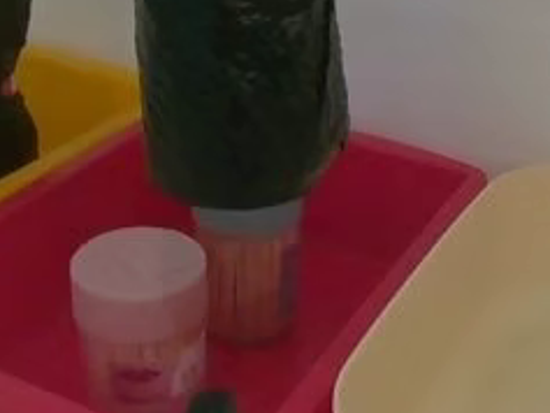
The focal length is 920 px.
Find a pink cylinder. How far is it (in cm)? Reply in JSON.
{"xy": [140, 298], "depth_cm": 32.2}
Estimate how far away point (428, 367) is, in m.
0.40
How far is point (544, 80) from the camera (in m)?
0.45
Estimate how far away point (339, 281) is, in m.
0.48
